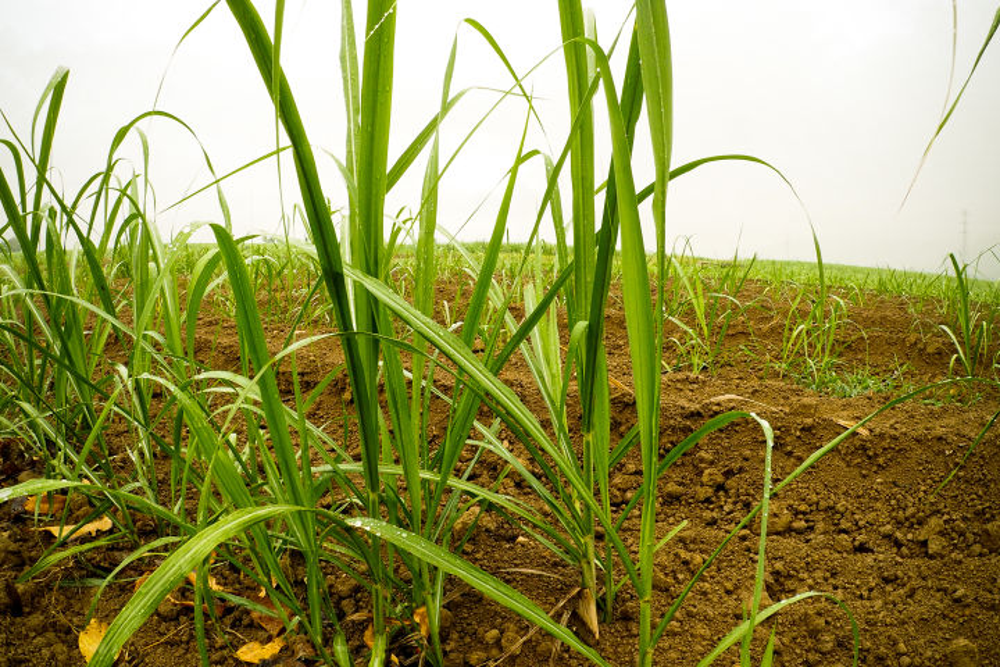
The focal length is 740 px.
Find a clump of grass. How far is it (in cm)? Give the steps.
Pixel: (970, 328)
Opposite edges: (953, 254), (977, 373)
Span in pixels = √((977 − 953)² + (373 − 254)²) = 121 px
Physical span ≈ 46.0 cm
Distance = focal length × physical span / span in pixels = 740 × 46.0 / 121 = 281.3 cm
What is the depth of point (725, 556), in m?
1.726
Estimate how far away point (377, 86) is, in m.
1.134
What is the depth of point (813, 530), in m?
1.821
